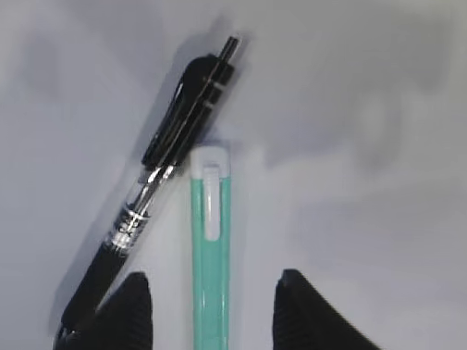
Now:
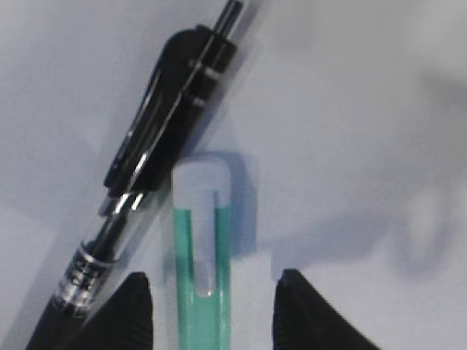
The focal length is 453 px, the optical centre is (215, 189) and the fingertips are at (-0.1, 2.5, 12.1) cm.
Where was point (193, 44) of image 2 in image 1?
[205, 67]
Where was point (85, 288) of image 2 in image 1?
[128, 235]
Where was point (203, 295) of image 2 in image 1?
[211, 240]
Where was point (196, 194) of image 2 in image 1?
[207, 170]
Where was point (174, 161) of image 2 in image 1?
[191, 145]
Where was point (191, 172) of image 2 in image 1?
[204, 154]
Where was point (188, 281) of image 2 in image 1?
[200, 228]
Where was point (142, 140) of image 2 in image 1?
[170, 130]
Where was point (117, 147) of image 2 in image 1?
[153, 133]
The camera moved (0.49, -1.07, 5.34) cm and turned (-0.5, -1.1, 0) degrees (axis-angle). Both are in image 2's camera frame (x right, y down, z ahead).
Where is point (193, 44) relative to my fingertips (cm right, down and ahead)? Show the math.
Match in image 1: (205, 67)
Lens distortion: small
Corrected for the turn = (205, 67) rotated by (0.5, 1.1, 0) degrees = (214, 63)
Parallax in x = 214 - 193 = 21 px
Pixels from centre = 214 - 215 = -1 px
Depth = (focal length · move right - pixels from centre · move ahead) / parallax = (453 · 0.49 - (-1) · 5.34) / 21 = (221.97 - (-5.34)) / 21 = 227.31 / 21 = 10.8 cm
Right of the camera = (x - centre x) · depth / focal length = (193 - 215) · 10.8 / 453 = -0.5 cm
Down from the camera = (y - centre y) · depth / focal length = (44 - 189) · 10.8 / 453 = -3.5 cm
Offset = (right, down, depth) - fingertips = (-0.5, -3.5, 10.8) - (-0.1, 2.5, 12.1) = (-0.4, -6.0, -1.3) cm
Between the fingers? no
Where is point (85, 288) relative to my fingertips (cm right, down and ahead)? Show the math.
Match in image 1: (128, 235)
Lens distortion: small
Corrected for the turn = (128, 235) rotated by (0.5, 1.1, 0) degrees = (137, 231)
Parallax in y = 231 - 288 = -57 px
Pixels from centre = 231 - 189 = 42 px
Depth = (focal length · move down - pixels from centre · move ahead) / parallax = (453 · (-1.07) - 42 · 5.34) / (-57) = (-484.71 - 224.28) / (-57) = -708.99 / (-57) = 12.4 cm
Right of the camera = (x - centre x) · depth / focal length = (85 - 215) · 12.4 / 453 = -3.6 cm
Down from the camera = (y - centre y) · depth / focal length = (288 - 189) · 12.4 / 453 = 2.7 cm
Offset = (right, down, depth) - fingertips = (-3.6, 2.7, 12.4) - (-0.1, 2.5, 12.1) = (-3.5, 0.2, 0.3) cm
Between the fingers? maybe
